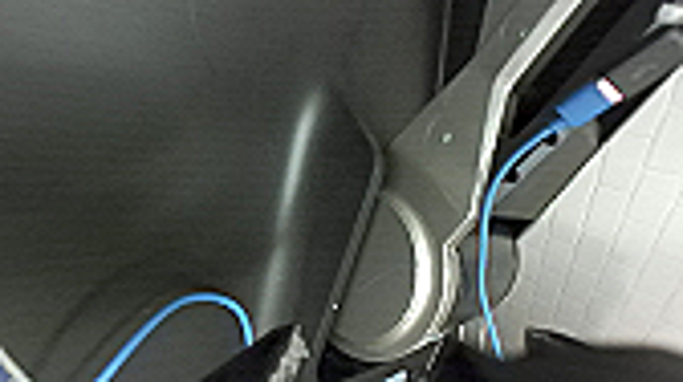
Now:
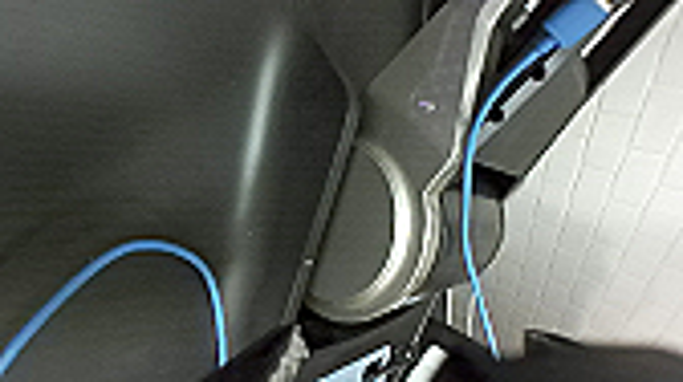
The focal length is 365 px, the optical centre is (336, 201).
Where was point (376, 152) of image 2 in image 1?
[398, 204]
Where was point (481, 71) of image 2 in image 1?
[497, 135]
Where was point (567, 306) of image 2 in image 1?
[583, 322]
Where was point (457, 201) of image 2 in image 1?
[473, 246]
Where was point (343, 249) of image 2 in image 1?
[367, 294]
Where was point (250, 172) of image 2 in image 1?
[282, 222]
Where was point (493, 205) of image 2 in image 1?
[509, 245]
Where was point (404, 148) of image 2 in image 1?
[425, 203]
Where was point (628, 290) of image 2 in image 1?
[645, 309]
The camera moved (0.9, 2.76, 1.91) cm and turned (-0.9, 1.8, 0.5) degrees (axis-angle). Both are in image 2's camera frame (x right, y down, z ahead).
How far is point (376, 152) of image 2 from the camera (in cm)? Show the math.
In image 1: (398, 204)
Lens distortion: small
Without the rotation = (398, 204) rotated by (0.9, -1.8, -0.5) degrees = (386, 198)
Disparity in y = 198 - 152 = 46 px
Pixels from centre = 198 - 201 = -3 px
Depth = (focal length * move down - pixels from centre * move ahead) / disparity = (365 * 2.76 - (-3) * 1.91) / 46 = (1007.4 - (-5.73)) / 46 = 1013.13 / 46 = 22.0 cm
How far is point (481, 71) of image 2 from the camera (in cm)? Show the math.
In image 1: (497, 135)
Lens distortion: small
Without the rotation = (497, 135) rotated by (0.9, -1.8, -0.5) degrees = (483, 129)
Disparity in y = 129 - 71 = 58 px
Pixels from centre = 129 - 201 = -72 px
Depth = (focal length * move down - pixels from centre * move ahead) / disparity = (365 * 2.76 - (-72) * 1.91) / 58 = (1007.4 - (-137.52)) / 58 = 1144.92 / 58 = 19.7 cm
